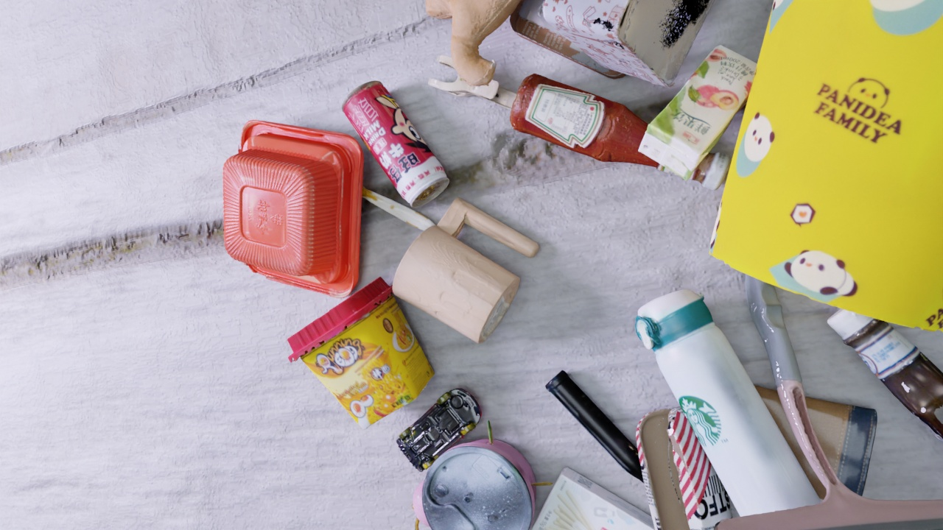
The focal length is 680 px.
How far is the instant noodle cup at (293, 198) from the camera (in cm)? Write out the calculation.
Endpoints: (293, 125), (293, 285)
Physical size ≈ 17.6 cm
Size in pixels = 285 − 125 = 160 px
Depth = focal length × physical size ÷ size in pixels = 680 × 17.6 ÷ 160 = 74.8 cm
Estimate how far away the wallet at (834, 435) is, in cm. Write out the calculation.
Endpoints: (756, 389), (877, 414)
Physical size ≈ 11.2 cm
Size in pixels = √((877 − 756)² + (414 − 389)²) = 124 px
Depth = focal length × physical size ÷ size in pixels = 680 × 11.2 ÷ 124 = 61.4 cm
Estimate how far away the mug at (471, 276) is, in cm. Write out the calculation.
Endpoints: (495, 218), (435, 317)
Physical size ≈ 11.9 cm
Size in pixels = √((495 − 435)² + (317 − 218)²) = 116 px
Depth = focal length × physical size ÷ size in pixels = 680 × 11.9 ÷ 116 = 69.8 cm
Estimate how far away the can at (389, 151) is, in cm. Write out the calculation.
Endpoints: (355, 88), (434, 198)
Physical size ≈ 14.4 cm
Size in pixels = √((434 − 355)² + (198 − 88)²) = 135 px
Depth = focal length × physical size ÷ size in pixels = 680 × 14.4 ÷ 135 = 72.5 cm
